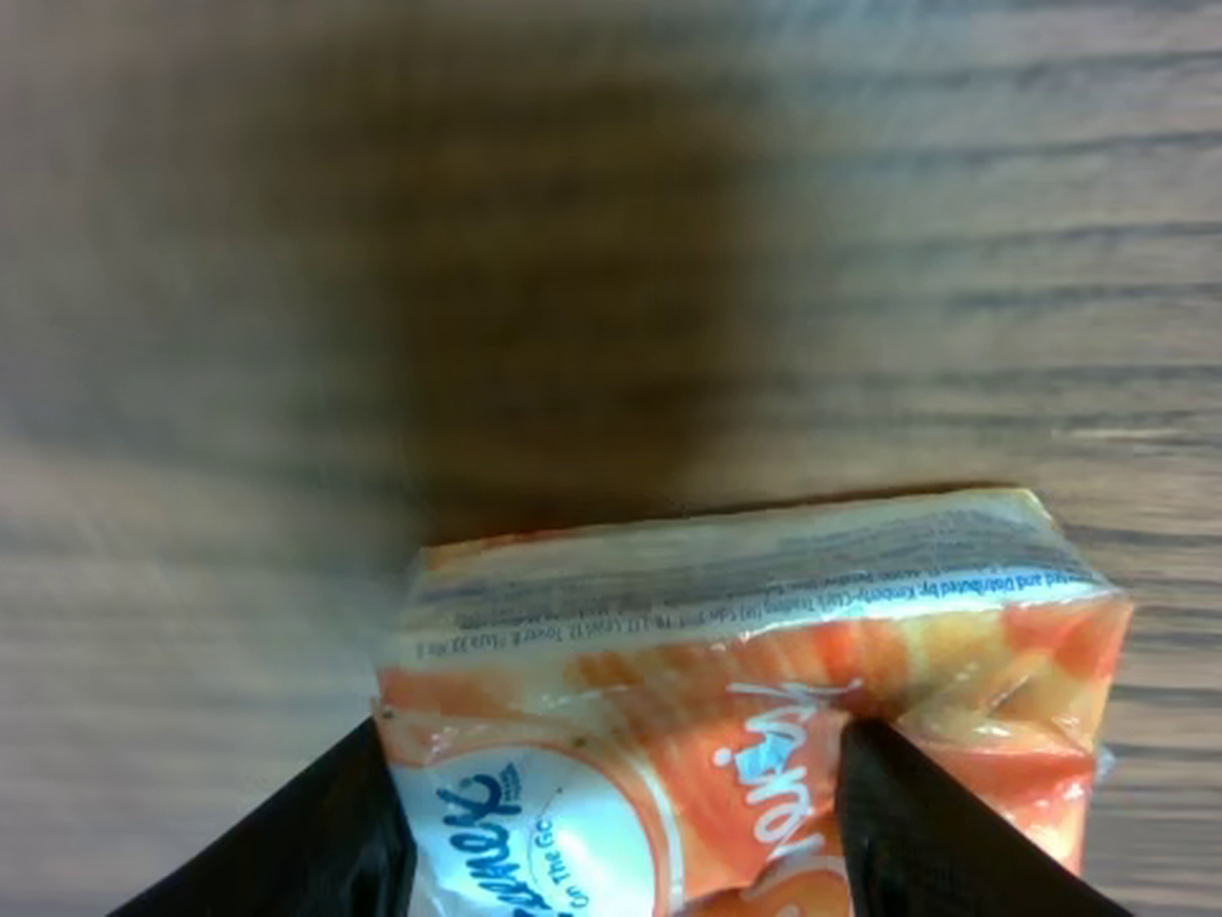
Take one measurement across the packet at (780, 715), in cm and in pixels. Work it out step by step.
Real size ≈ 7.7 cm
Opposite edges: (386, 755), (1108, 682)
Size in the image = sqrt((1108 - 386)^2 + (755 - 682)^2) = 726 px
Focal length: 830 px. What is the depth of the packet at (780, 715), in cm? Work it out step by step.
Depth = focal length * real size / size in the image = 830 * 7.7 / 726 = 8.8 cm
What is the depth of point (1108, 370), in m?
0.094
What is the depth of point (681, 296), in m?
0.090
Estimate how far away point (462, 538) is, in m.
0.100
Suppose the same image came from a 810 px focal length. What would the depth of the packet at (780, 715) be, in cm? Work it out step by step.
Depth = focal length * real size / size in the image = 810 * 7.7 / 726 = 8.6 cm
